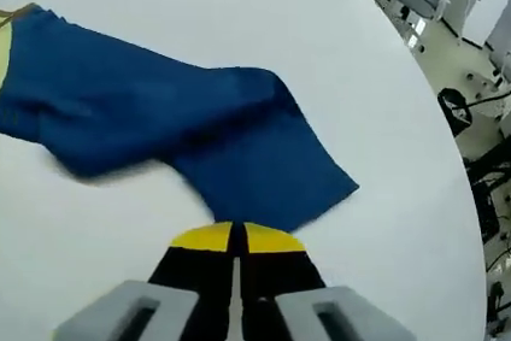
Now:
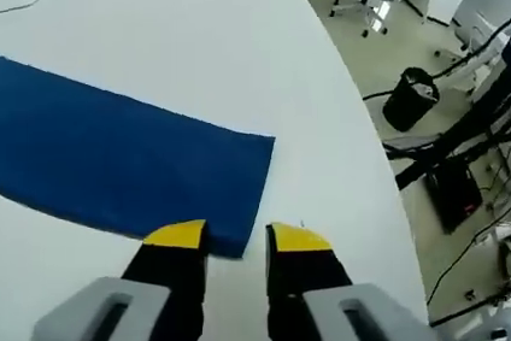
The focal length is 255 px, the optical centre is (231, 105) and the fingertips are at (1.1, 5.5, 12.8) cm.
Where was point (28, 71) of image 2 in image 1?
[100, 38]
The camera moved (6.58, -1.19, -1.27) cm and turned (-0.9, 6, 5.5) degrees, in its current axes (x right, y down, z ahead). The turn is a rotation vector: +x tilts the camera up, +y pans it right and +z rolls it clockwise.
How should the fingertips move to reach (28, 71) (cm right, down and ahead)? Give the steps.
In image 1: (100, 38)
Lens distortion: too large to triangulate
Depth by eye ≈ 21.2 cm
Right of the camera ≈ -22.3 cm
Down from the camera ≈ -3.7 cm
Offset = (right, down, depth) − fingertips = (-22.3, -3.7, 21.2) − (1.1, 5.5, 12.8) = (-23.4, -9.2, 8.4) cm
Is that point where the fingertips would close? no
